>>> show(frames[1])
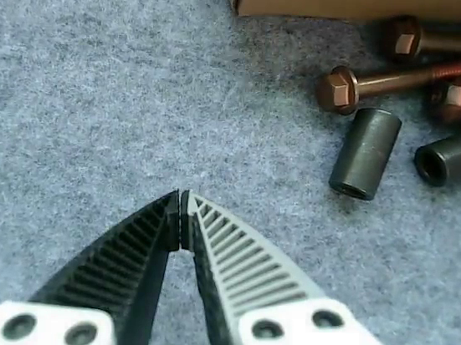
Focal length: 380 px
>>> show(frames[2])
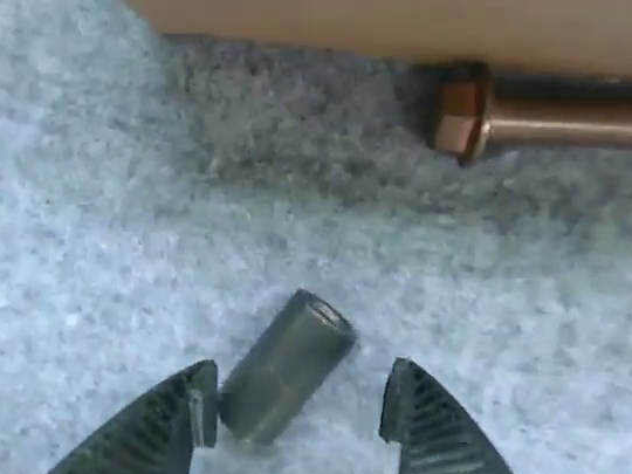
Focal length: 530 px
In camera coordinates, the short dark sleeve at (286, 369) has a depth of 13 centimetres.
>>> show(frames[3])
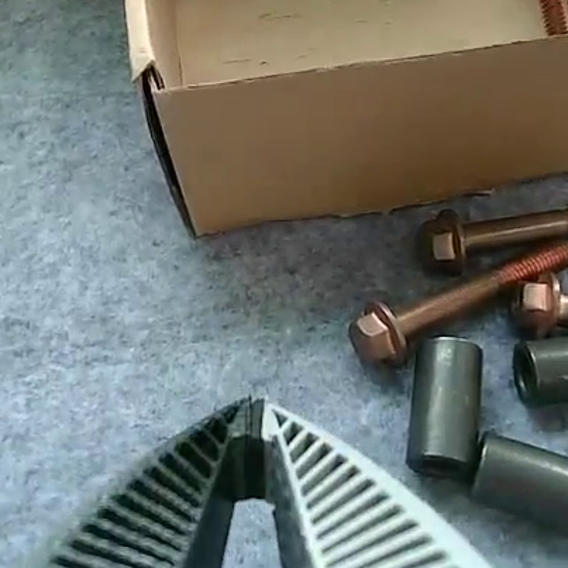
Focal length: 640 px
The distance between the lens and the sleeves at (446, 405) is 16 centimetres.
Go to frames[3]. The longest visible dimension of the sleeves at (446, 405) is 3 centimetres.
